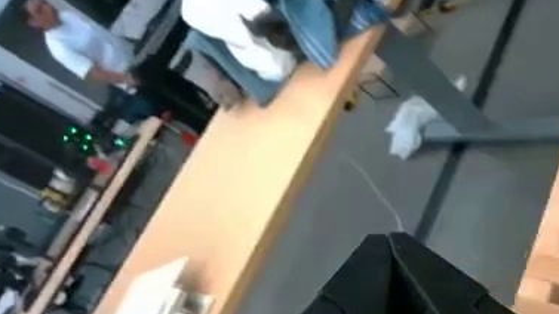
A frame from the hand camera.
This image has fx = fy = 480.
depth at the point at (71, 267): 2.80 m.
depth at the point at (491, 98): 1.75 m.
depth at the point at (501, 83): 1.74 m.
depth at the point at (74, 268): 2.84 m.
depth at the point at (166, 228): 1.37 m.
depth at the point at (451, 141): 1.80 m.
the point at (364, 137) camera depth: 2.41 m.
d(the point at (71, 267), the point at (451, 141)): 2.17 m.
